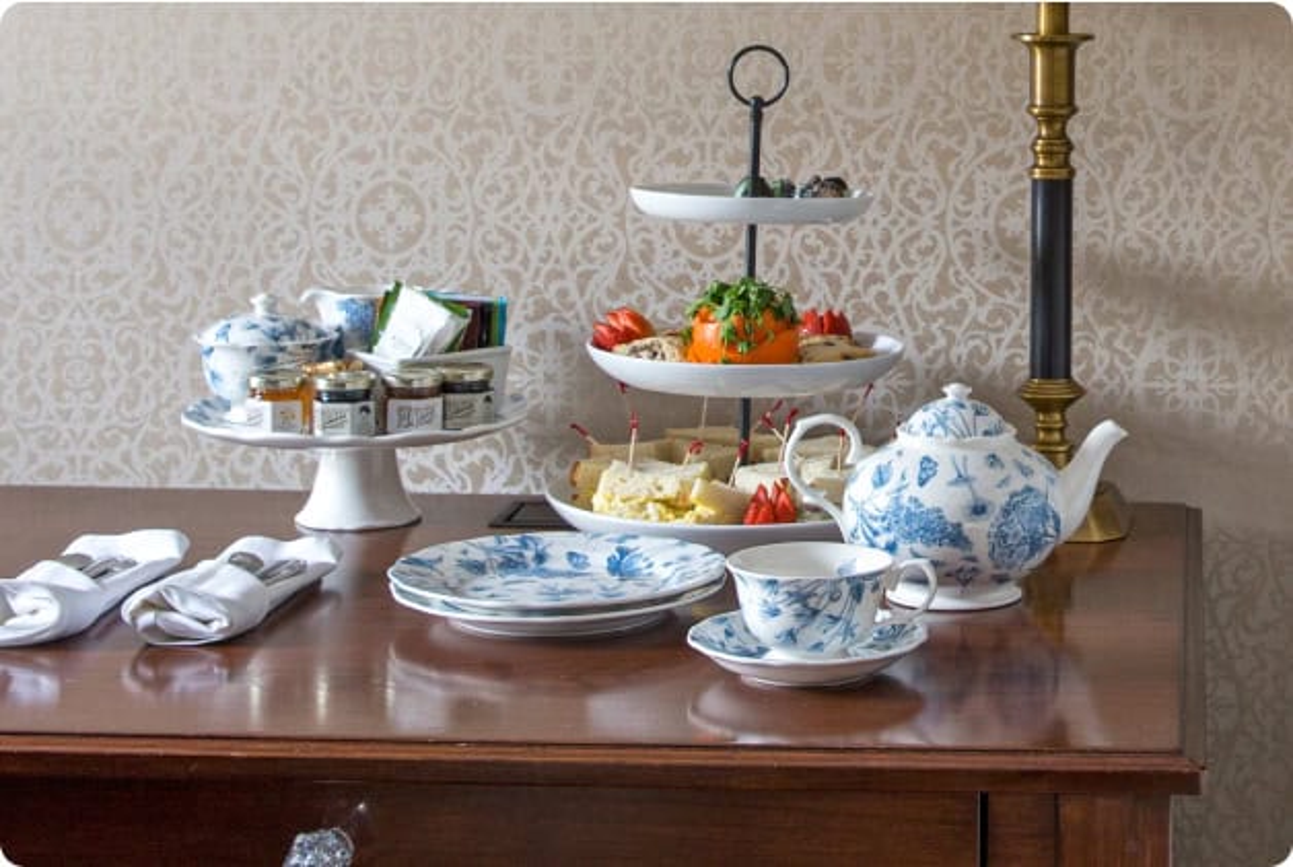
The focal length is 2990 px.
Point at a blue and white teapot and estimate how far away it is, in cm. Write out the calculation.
Location: (962, 499)
Endpoints: (793, 482), (1086, 507)
Span in the image = sqrt((1086 - 793)^2 + (507 - 482)^2) = 294 px
True span: about 19.3 cm
Distance = focal length * true span / span in the image = 2990 * 19.3 / 294 = 196.3 cm
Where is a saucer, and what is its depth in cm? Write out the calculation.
Location: (801, 672)
Endpoints: (688, 643), (923, 643)
Span in the image = 923 - 688 = 235 px
True span: about 14.4 cm
Distance = focal length * true span / span in the image = 2990 * 14.4 / 235 = 183.2 cm
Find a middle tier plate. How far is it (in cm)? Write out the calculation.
Location: (752, 373)
Endpoints: (608, 373), (900, 357)
Span in the image = sqrt((900 - 608)^2 + (373 - 357)^2) = 292 px
True span: about 20.8 cm
Distance = focal length * true span / span in the image = 2990 * 20.8 / 292 = 213.0 cm
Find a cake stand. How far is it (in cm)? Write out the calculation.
Location: (348, 466)
Endpoints: (184, 425), (513, 425)
Span in the image = 513 - 184 = 329 px
True span: about 24.7 cm
Distance = focal length * true span / span in the image = 2990 * 24.7 / 329 = 224.5 cm
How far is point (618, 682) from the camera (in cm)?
184.9
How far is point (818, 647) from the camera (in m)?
1.826
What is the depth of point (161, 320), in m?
2.470
